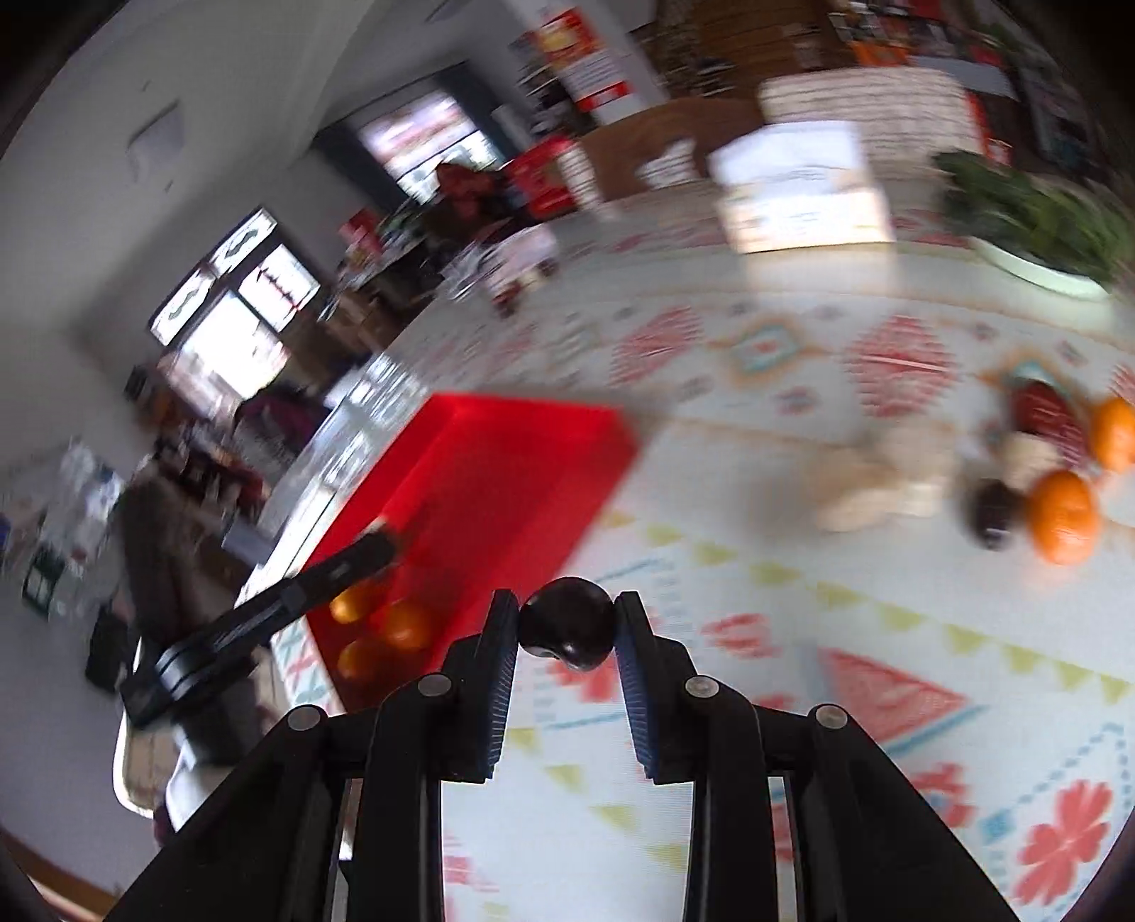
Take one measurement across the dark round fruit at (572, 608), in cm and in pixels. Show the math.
Physical size ≈ 2.3 cm
Endpoints: (556, 658), (583, 579)
Apparent size = sqrt((583 - 556)^2 + (658 - 579)^2) = 83 px
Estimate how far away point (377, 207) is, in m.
4.18
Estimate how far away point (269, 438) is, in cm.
105.4
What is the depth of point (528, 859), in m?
0.14
